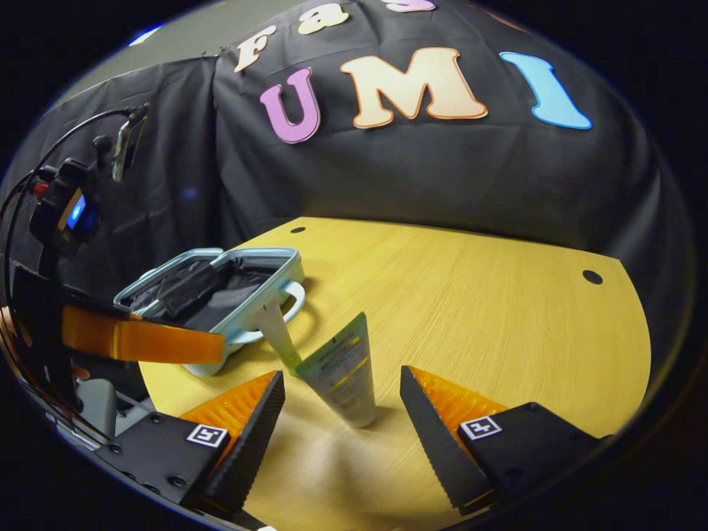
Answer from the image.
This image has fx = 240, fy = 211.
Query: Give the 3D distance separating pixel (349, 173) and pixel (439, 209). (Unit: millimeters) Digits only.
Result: 304
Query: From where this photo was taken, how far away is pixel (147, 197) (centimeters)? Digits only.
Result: 71.3
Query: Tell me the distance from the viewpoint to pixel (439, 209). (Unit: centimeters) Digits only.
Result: 62.3
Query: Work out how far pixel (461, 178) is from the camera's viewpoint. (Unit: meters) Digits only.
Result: 0.532
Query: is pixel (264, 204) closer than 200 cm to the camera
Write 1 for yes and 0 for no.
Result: 1
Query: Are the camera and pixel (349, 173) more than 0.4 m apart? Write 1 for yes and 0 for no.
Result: 1
